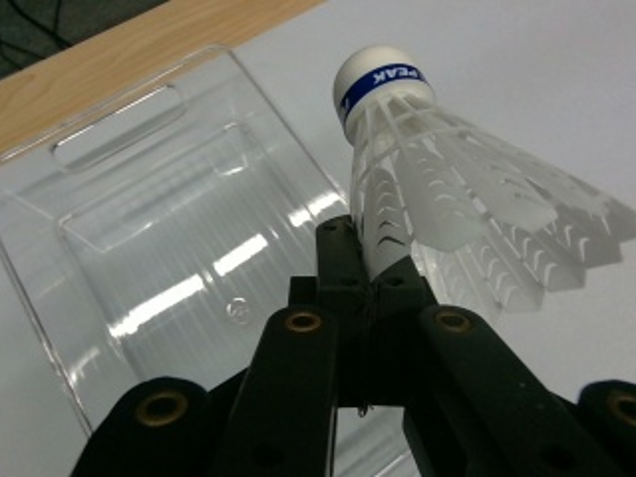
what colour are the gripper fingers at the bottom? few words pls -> Black
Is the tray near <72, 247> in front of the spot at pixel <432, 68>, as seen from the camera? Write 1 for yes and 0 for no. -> 1
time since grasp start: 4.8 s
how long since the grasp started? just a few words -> 4.8 s
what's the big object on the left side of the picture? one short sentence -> It's a clear plastic tray.
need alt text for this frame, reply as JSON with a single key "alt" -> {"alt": "Robot gripper holding a white shuttlecock beside a clear plastic tray on a white surface"}
